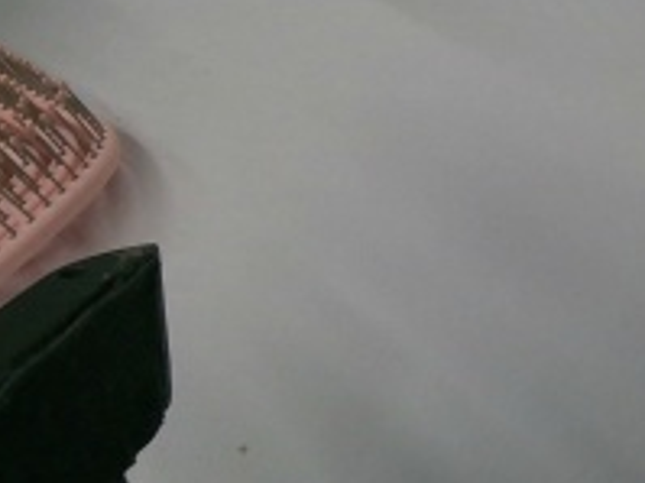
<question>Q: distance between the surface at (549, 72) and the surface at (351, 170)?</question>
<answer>Approx. 0.063 m</answer>
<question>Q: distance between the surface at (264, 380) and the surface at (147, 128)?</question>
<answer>Approx. 0.094 m</answer>
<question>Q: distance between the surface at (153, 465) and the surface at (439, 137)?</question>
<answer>Approx. 0.105 m</answer>
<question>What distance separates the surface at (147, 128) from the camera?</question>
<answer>Approx. 0.220 m</answer>
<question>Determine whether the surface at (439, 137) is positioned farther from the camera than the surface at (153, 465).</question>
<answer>Yes</answer>
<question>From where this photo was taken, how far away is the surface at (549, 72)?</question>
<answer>Approx. 0.191 m</answer>
